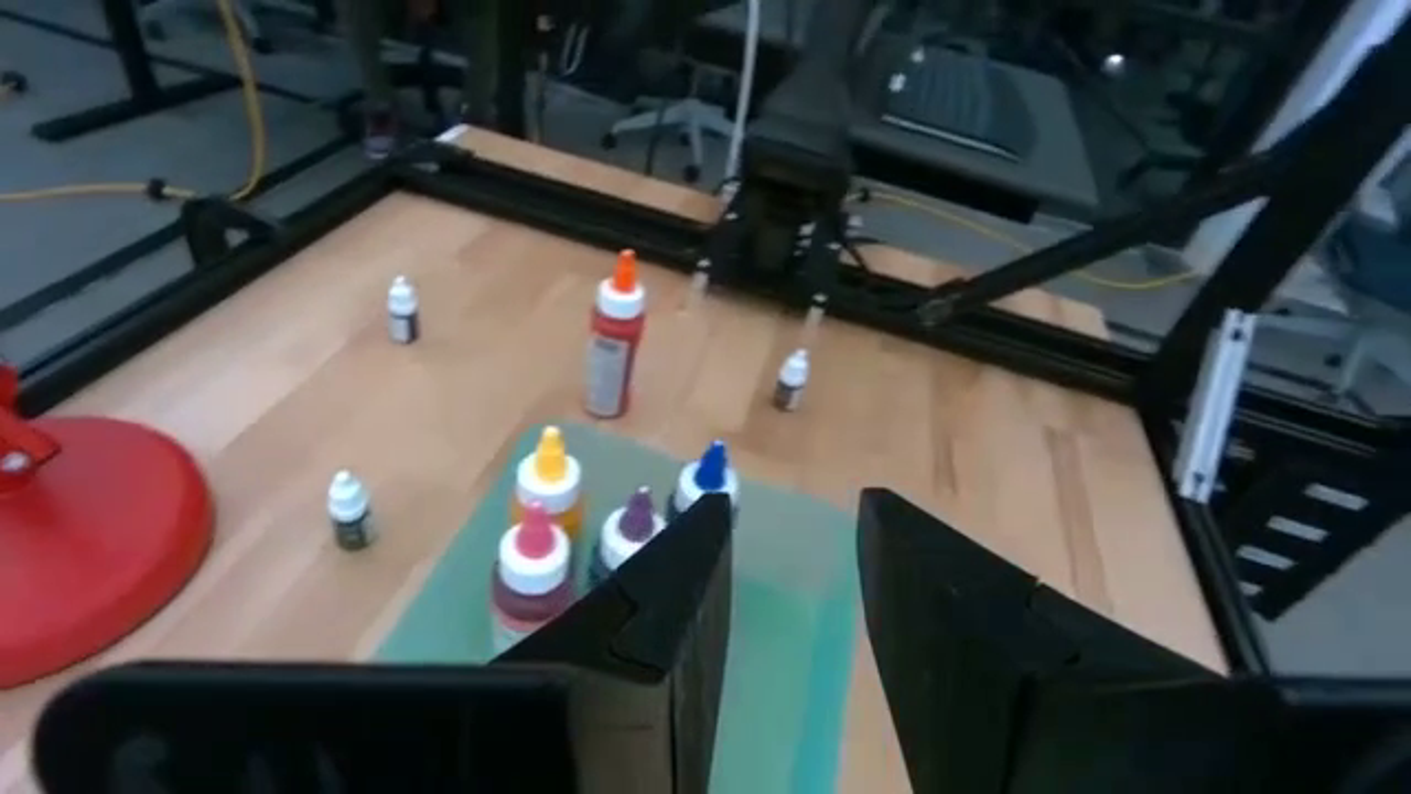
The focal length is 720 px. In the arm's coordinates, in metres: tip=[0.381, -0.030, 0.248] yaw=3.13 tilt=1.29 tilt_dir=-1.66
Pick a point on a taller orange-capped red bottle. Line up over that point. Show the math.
Taller orange-capped red bottle: pixel (616, 338)
Spot straight below the gripper: below the image
Error right in the image ≈ -0.033 m
Error up in the image ≈ 0.311 m
Image right, in the arm's axes = (cos(yaw), sin(yaw)) = (cos(3.13), sin(3.13)) = (-1.000, 0.012)
Image up, in the arm's axes = (-sin(yaw), cos(yaw)) = (-0.012, -1.000)
Move = error right × image right + error up × image up = -0.033 × (-1.000, 0.012) + 0.311 × (-0.012, -1.000) = (0.029, -0.311) m
Target = tip + move = (0.381, -0.030) + (0.029, -0.311) = (0.410, -0.341) m
Length of the move = √(0.029² + (-0.311)²) = 0.312 m
Lined up to begin with (within 0.02 m)? 0.312 ≥ 0.02, so no
